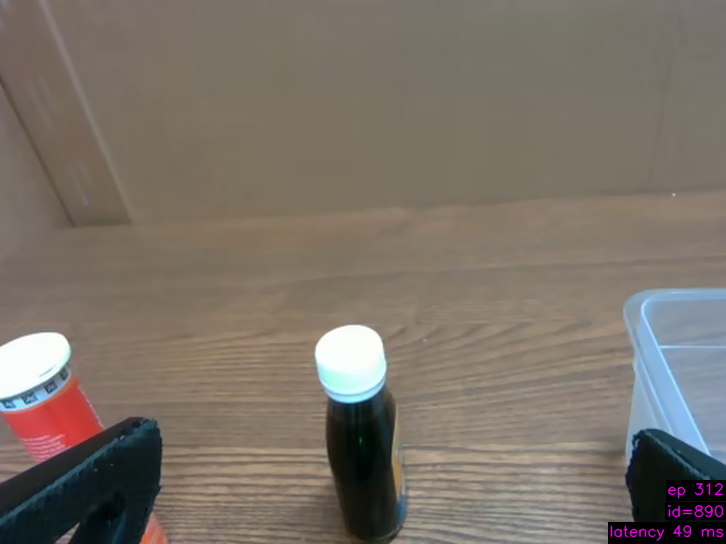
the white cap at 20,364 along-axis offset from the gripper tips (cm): 8
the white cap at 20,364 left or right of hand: left
